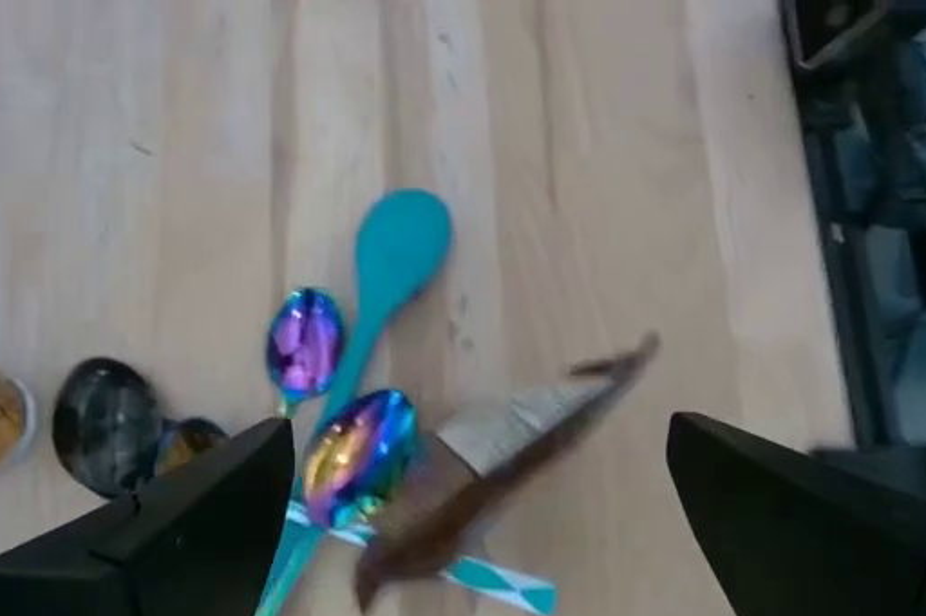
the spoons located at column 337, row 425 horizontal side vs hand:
left
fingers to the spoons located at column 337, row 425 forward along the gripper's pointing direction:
9.6 cm
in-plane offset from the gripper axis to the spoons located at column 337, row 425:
left 4.2 cm; down 5.2 cm
